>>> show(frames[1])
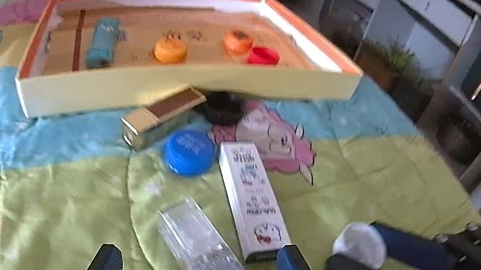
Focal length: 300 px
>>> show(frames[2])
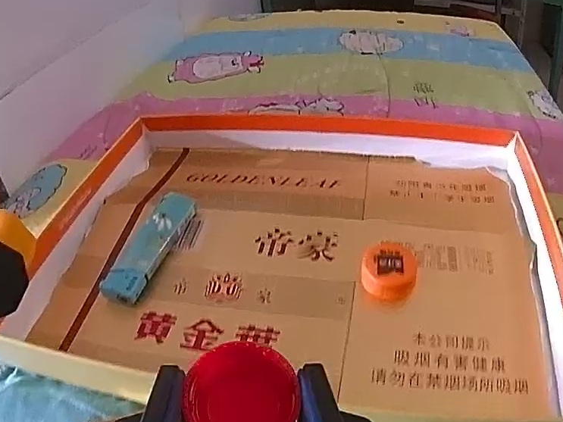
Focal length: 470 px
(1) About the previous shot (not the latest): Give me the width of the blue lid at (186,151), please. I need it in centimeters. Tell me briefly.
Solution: I'd say 3.1 cm.
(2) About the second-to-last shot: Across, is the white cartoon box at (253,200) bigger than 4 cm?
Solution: no
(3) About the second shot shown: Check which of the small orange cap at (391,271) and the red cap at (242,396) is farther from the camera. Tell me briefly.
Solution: It would be the small orange cap.
